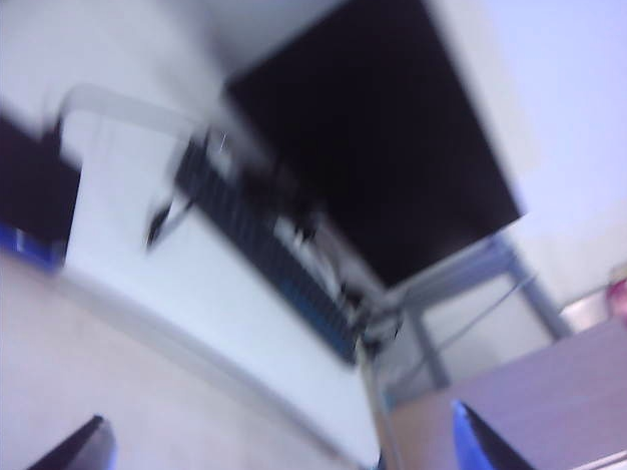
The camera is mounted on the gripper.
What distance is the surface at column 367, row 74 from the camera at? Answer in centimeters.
67.6cm.
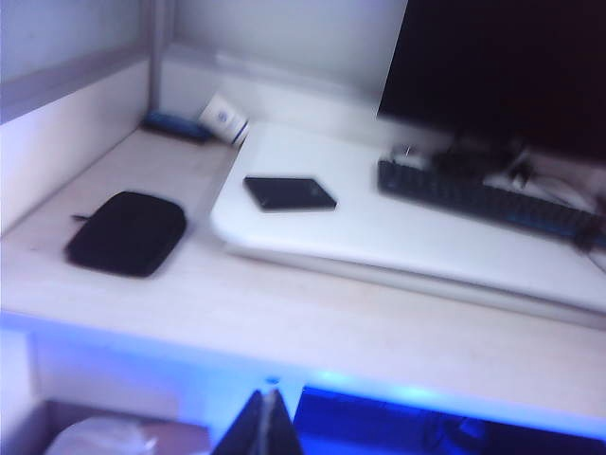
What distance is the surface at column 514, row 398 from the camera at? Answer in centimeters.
47.2cm.
